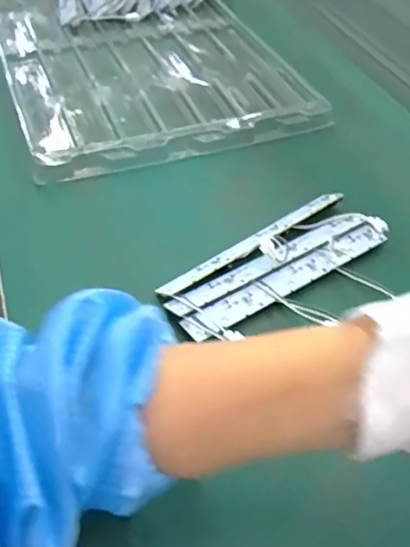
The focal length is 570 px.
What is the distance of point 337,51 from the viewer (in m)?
0.784

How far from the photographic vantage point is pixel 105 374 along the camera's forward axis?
0.854 feet

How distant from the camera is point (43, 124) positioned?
1.994 feet

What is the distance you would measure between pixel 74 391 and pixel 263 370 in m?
0.088

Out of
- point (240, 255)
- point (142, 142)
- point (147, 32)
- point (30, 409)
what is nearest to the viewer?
point (30, 409)

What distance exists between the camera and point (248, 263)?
1.492 ft

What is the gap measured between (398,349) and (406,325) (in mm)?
12

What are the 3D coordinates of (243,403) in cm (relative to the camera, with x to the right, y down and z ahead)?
(1.8, 6.1, 26.3)

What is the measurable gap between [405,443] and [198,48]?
2.034ft

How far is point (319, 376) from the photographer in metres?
0.259

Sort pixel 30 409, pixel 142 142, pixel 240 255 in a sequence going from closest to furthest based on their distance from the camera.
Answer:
1. pixel 30 409
2. pixel 240 255
3. pixel 142 142

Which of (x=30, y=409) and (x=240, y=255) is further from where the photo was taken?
(x=240, y=255)

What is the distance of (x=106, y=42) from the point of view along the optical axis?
724mm

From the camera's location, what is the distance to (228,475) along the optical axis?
320 mm

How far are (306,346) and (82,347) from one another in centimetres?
10.7

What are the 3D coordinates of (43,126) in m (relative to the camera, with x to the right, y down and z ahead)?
(-0.172, -0.156, 0.607)

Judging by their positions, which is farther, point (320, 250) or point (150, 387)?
point (320, 250)

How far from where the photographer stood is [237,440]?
0.874 ft

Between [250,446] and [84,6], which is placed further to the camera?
[84,6]

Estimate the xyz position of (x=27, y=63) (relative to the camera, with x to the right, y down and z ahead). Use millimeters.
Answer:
(-209, -247, 674)

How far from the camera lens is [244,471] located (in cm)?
32.2

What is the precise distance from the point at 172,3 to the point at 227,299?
549 millimetres

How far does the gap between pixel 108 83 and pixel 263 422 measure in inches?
19.77
